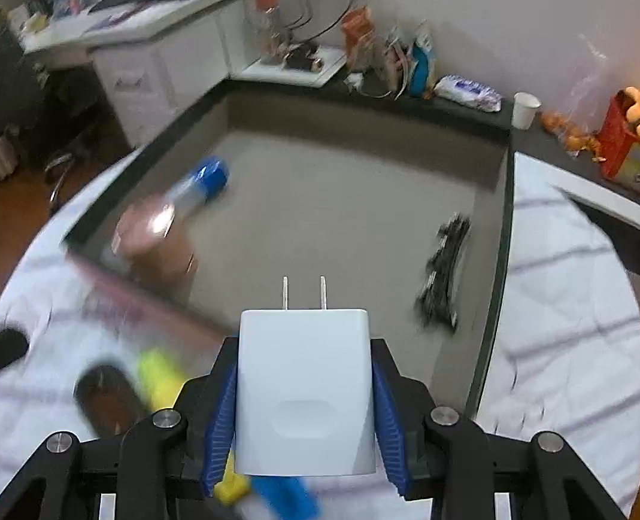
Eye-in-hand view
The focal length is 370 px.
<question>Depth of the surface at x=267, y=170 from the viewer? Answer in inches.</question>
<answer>I'd say 12.6 inches.</answer>
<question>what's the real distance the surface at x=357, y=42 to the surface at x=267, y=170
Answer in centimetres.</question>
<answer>Best guess: 86.0 centimetres.</answer>
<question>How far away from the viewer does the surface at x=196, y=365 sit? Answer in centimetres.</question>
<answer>Somewhere near 22.1 centimetres.</answer>
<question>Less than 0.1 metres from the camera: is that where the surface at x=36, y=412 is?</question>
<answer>No</answer>
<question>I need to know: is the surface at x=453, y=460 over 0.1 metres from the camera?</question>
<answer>No</answer>
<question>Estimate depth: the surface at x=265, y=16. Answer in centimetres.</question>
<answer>The camera is 91.0 centimetres from the surface at x=265, y=16.</answer>
